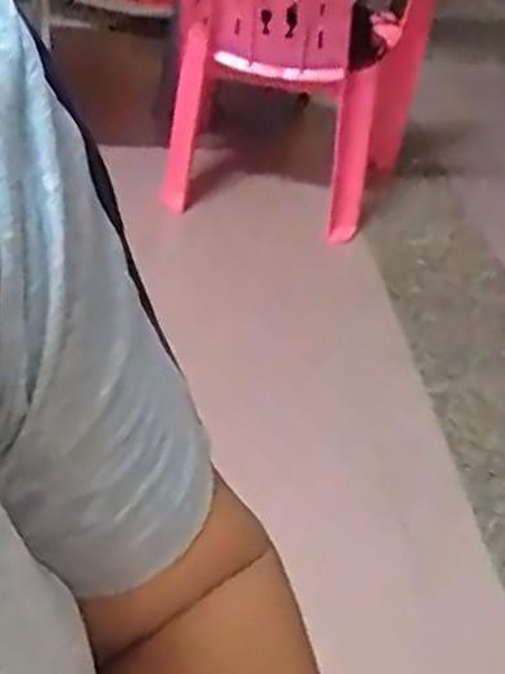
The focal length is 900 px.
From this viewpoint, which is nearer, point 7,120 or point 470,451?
point 7,120

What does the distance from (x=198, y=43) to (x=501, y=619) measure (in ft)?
3.333

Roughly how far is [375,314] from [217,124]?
685 mm

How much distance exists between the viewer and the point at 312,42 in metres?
1.421

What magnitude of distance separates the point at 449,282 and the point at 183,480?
1354 mm

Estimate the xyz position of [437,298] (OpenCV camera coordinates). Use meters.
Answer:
(0.320, -0.067, 1.566)

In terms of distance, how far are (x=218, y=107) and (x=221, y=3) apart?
58.5 centimetres

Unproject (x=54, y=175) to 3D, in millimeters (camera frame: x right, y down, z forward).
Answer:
(-51, -42, 229)

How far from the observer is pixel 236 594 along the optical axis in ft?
1.046

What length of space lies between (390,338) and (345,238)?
0.799 ft

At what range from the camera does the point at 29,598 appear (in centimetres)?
21.4

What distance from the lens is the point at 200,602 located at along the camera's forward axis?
31.0 cm

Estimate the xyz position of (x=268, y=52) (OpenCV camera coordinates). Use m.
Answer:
(0.025, -0.453, 1.427)

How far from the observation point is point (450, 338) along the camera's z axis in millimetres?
1453

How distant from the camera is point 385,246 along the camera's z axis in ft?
5.453

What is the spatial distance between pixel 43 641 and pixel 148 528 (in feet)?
0.250

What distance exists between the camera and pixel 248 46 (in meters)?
1.437

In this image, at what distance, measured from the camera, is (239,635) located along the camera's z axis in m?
0.306

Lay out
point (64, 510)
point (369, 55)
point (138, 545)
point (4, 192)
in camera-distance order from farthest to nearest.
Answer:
point (369, 55), point (138, 545), point (64, 510), point (4, 192)

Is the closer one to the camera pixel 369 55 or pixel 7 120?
pixel 7 120

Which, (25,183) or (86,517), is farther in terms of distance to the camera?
(86,517)

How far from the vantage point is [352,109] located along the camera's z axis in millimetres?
1550

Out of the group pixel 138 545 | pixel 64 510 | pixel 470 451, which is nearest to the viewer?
pixel 64 510
